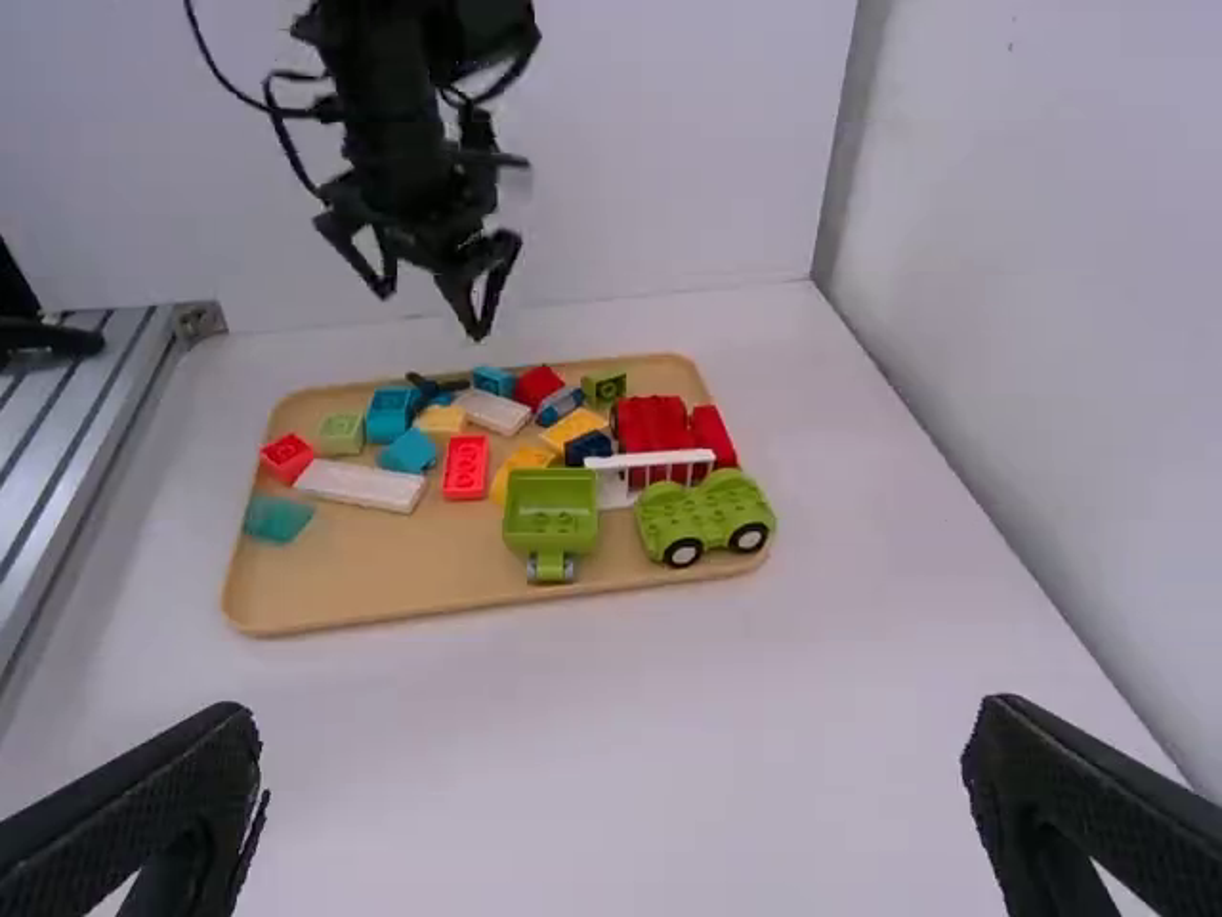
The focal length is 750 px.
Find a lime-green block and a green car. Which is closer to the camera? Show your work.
Lime-green block: at (340, 434), depth: about 60.5 cm
Green car: at (722, 511), depth: about 53.2 cm
Comparison: 53.2 < 60.5
Closer to the camera: green car
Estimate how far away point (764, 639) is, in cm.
48.7
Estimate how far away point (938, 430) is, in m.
0.665
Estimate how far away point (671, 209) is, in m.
0.758
